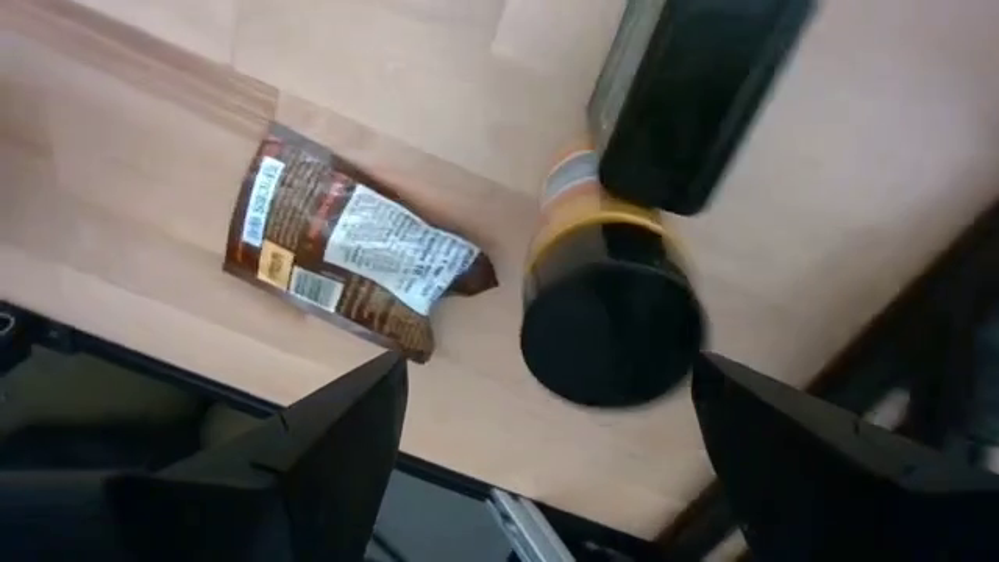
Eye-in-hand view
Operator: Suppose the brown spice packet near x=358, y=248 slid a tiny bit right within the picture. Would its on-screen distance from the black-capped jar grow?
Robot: No
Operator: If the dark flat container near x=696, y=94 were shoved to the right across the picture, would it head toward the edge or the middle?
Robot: The edge
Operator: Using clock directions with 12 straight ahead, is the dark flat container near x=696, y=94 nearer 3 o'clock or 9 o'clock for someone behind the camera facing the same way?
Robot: 3 o'clock
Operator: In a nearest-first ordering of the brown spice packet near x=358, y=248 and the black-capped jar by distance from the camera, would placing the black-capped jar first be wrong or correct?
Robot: Correct
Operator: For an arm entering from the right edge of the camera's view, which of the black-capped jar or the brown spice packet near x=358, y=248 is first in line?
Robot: The black-capped jar
